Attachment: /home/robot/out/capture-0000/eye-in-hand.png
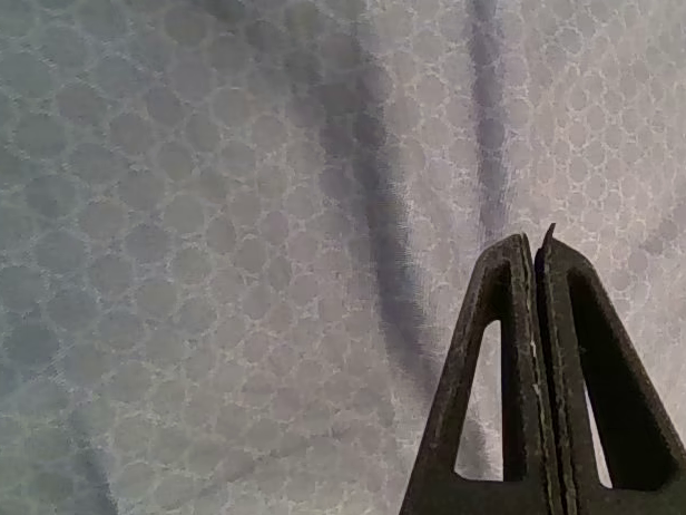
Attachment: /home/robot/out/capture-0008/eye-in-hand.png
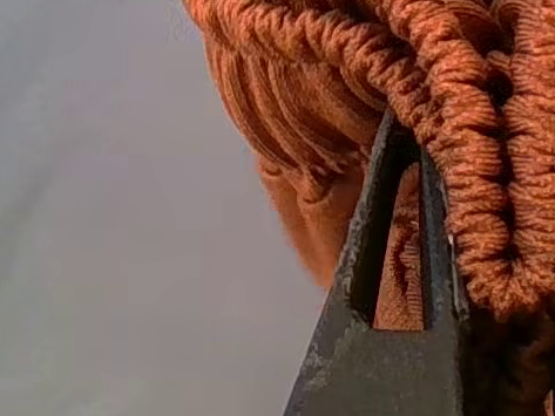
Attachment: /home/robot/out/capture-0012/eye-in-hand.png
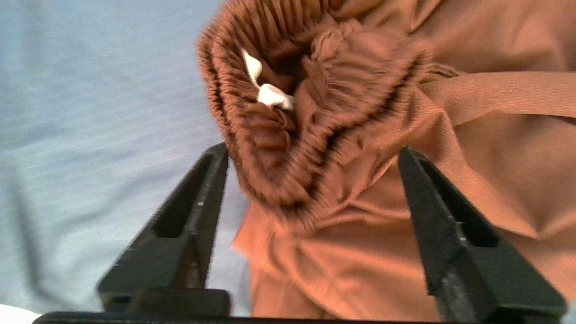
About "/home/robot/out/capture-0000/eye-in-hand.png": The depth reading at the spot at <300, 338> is 14.8 centimetres.
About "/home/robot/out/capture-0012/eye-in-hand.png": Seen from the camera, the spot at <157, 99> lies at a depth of 19.8 centimetres.
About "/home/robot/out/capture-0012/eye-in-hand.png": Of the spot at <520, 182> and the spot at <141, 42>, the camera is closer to the spot at <520, 182>.
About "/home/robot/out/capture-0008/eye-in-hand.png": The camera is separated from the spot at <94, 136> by 52.8 centimetres.
